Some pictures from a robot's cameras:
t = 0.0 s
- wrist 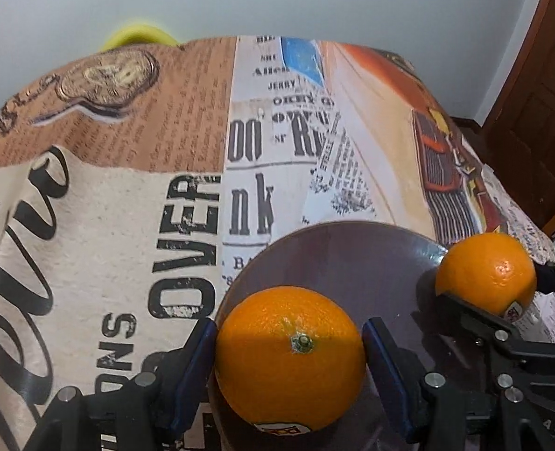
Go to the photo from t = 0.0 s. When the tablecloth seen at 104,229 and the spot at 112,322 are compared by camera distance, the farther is the tablecloth seen at 104,229.
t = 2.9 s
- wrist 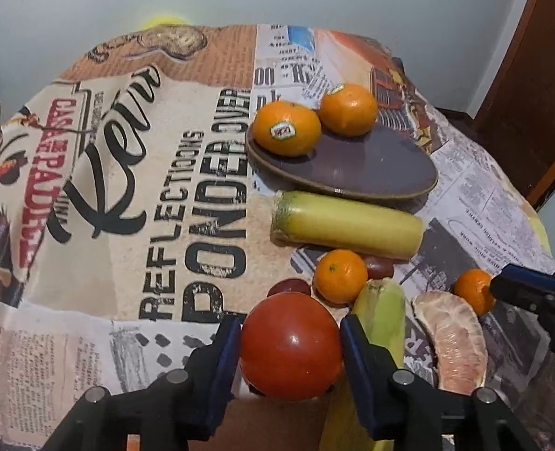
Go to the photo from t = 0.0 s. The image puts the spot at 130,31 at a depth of 74.7 centimeters.
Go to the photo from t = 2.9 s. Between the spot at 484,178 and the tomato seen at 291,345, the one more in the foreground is the tomato seen at 291,345.
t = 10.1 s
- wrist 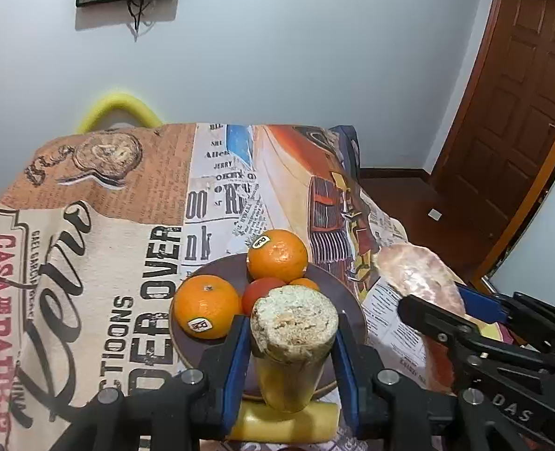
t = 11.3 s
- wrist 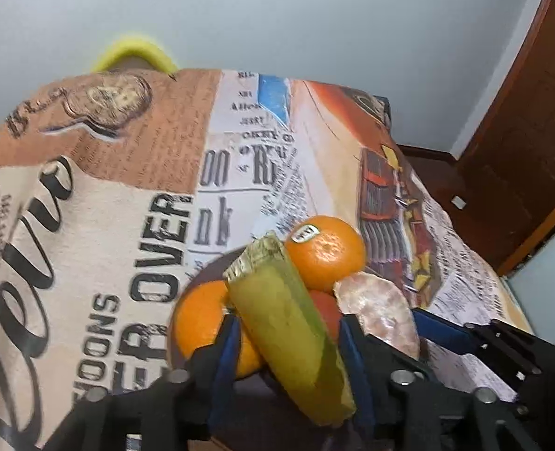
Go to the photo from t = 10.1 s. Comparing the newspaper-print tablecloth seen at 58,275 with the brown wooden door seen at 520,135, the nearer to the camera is the newspaper-print tablecloth.
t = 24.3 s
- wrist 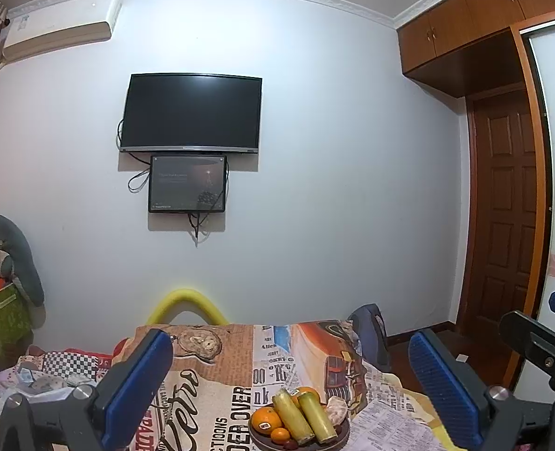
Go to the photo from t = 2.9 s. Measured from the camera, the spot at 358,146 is 30.6 centimeters away.
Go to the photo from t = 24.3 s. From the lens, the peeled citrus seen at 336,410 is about 47.0 centimeters away.
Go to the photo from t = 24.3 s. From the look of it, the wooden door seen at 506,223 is 162.1 centimeters from the camera.
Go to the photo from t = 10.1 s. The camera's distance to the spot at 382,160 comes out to 187.5 centimeters.
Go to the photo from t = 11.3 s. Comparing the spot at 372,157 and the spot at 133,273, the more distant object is the spot at 372,157.
